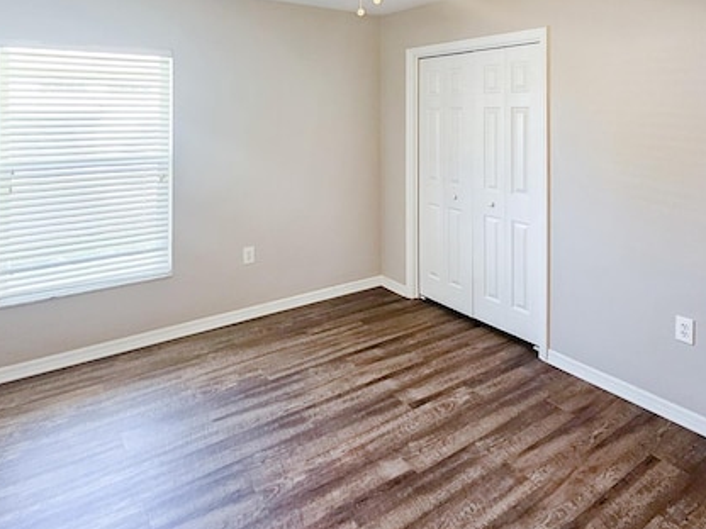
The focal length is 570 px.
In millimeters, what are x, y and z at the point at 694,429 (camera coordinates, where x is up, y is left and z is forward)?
(-783, -1617, 2511)

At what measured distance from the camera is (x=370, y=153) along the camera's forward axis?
4.90m

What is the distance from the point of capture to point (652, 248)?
266 centimetres

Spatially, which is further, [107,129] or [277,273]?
[277,273]

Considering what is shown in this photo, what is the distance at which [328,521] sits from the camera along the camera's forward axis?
2.11 meters

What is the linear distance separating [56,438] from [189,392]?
0.66 meters

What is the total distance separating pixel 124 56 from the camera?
3673mm

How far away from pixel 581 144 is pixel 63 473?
2954 millimetres

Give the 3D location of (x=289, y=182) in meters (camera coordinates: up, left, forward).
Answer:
(0.64, 0.48, 4.51)

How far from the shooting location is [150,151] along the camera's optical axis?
3.87m

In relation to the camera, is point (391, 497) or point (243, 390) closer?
point (391, 497)

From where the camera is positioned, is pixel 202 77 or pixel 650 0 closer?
pixel 650 0

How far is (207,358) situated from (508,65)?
2.67 metres

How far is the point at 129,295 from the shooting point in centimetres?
390

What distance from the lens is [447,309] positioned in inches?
174

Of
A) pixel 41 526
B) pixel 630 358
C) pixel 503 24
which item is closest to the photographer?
pixel 41 526

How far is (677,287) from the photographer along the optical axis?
8.39ft

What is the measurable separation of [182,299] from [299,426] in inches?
66.6

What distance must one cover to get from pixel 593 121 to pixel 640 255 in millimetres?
763

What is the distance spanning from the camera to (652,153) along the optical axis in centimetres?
261

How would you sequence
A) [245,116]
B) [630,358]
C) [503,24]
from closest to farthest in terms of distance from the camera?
1. [630,358]
2. [503,24]
3. [245,116]

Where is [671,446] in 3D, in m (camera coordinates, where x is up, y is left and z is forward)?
(-0.83, -1.44, 2.41)

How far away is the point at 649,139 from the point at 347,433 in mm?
2033
